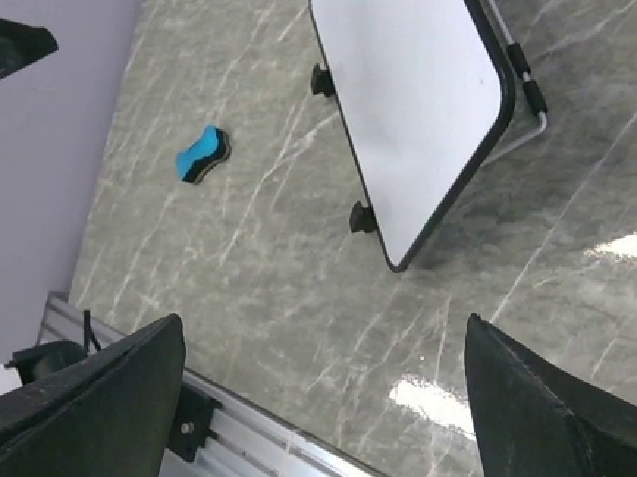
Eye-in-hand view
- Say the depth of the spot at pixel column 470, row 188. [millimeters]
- Maybe 444 millimeters.
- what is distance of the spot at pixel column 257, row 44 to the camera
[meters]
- Somewhere near 0.645 meters.
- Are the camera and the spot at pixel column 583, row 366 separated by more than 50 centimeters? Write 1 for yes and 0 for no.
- 0
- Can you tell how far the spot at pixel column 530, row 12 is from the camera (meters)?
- 0.437 meters or so.
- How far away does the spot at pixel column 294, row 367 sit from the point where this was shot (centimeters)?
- That's 52.7 centimeters.
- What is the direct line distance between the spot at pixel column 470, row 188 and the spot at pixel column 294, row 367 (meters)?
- My estimate is 0.226 meters.
